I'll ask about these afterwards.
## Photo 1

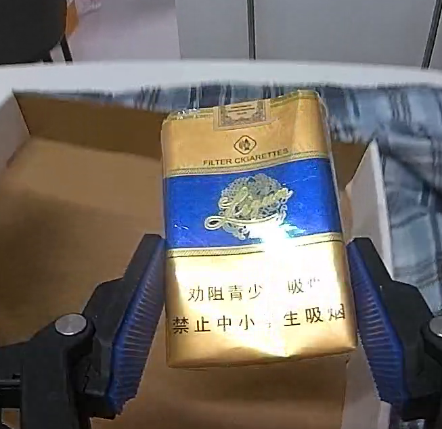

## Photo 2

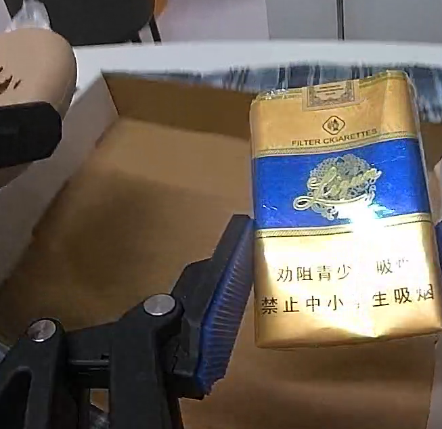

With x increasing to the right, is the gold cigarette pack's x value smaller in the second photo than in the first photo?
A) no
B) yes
A

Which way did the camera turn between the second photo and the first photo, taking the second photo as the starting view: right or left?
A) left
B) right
B

